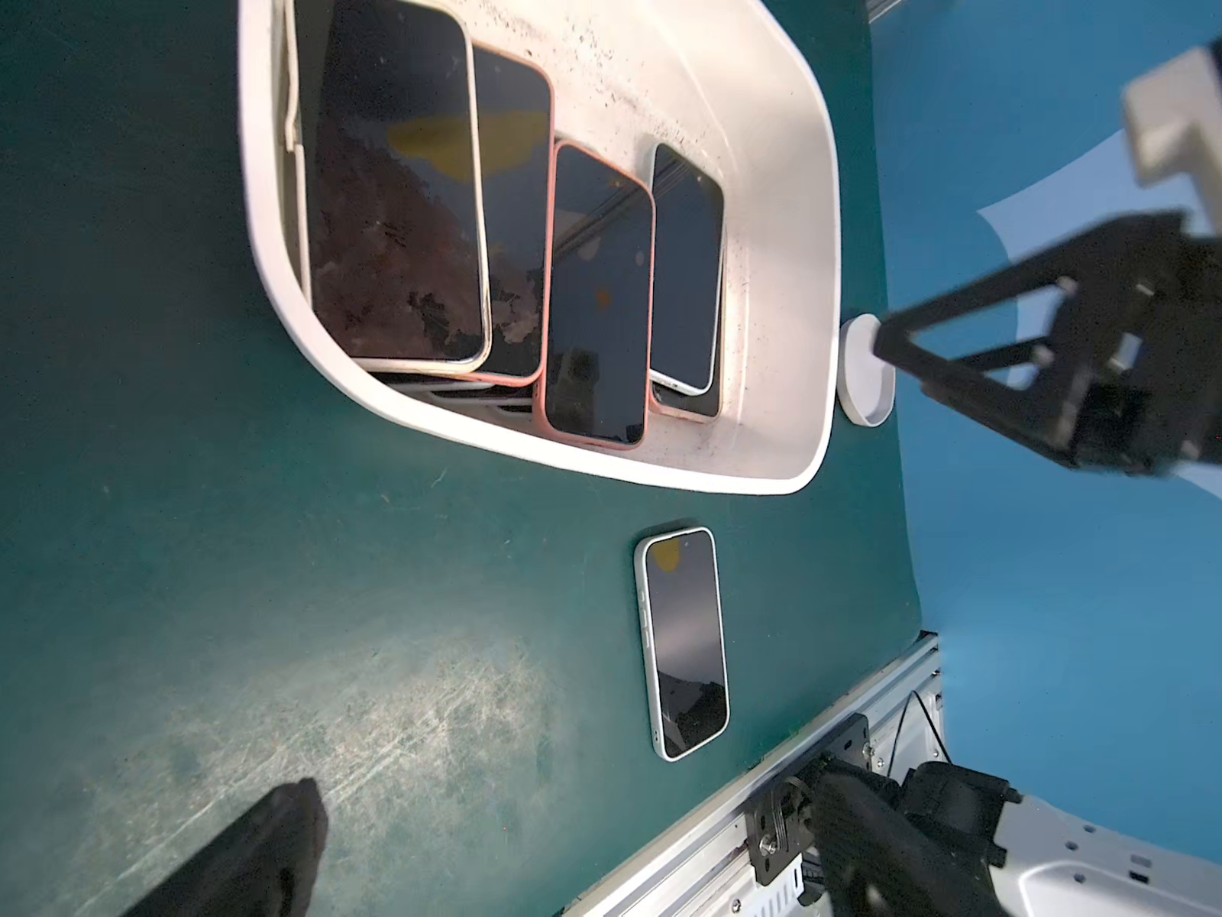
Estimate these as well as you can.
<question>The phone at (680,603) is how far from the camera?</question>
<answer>~36.5 centimeters</answer>
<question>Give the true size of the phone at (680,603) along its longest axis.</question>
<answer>~15.0 centimeters</answer>
